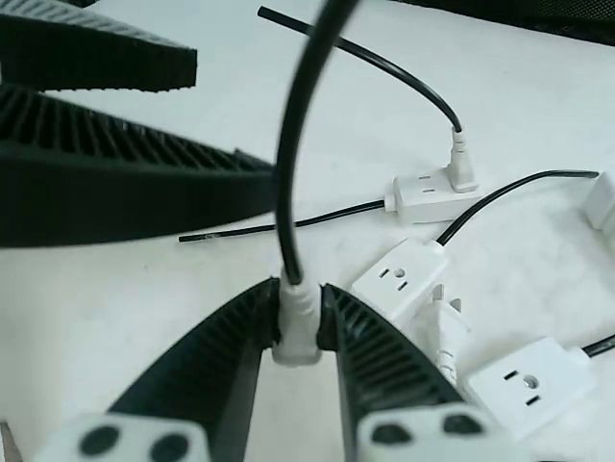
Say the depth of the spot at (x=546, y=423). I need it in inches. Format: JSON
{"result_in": 7.3}
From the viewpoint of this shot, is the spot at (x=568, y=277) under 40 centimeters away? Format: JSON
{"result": true}
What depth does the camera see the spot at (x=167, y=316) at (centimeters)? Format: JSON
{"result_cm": 23.6}
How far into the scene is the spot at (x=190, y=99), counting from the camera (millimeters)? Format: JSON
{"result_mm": 377}
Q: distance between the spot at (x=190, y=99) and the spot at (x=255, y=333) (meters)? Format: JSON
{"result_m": 0.316}
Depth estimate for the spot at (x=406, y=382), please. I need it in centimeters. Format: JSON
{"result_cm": 8.9}
